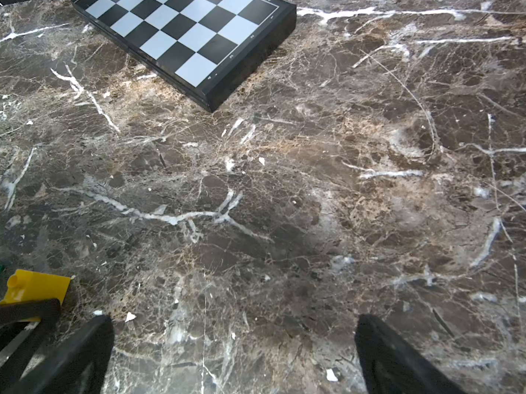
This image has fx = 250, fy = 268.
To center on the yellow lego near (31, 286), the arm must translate left.
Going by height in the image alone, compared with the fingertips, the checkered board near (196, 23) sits higher.
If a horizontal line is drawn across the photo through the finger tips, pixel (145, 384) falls below it.
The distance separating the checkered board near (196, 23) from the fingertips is 0.29 meters.
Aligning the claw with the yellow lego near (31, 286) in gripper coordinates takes 0.15 meters to the left and 0.06 meters down.
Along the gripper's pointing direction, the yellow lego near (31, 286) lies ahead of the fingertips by 0.07 meters.
